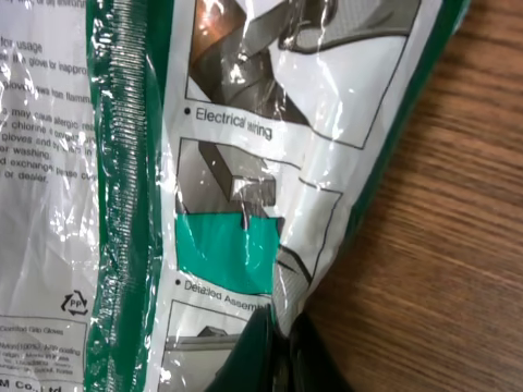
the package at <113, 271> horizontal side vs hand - Left.
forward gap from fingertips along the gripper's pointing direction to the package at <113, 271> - 24 millimetres.
